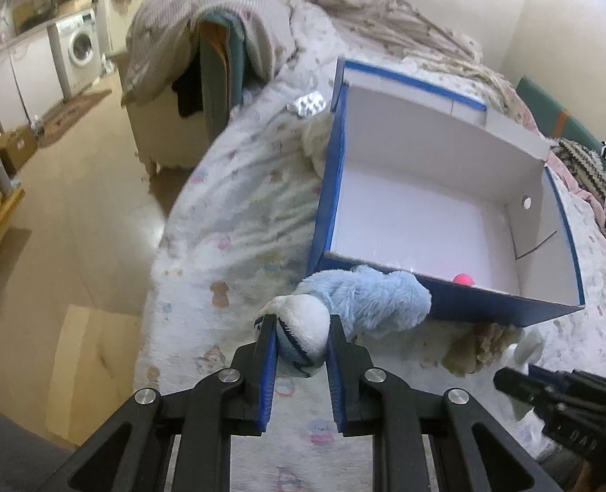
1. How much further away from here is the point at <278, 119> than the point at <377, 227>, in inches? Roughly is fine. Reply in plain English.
Around 6 inches, I think.
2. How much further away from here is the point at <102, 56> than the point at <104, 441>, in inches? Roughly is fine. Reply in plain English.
Around 68 inches, I think.
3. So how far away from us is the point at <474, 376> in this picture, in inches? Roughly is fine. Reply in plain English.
Looks like 10 inches.
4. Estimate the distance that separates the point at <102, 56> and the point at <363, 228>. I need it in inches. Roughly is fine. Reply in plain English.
Approximately 127 inches.
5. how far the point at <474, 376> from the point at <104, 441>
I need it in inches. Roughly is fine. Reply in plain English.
It's about 14 inches.
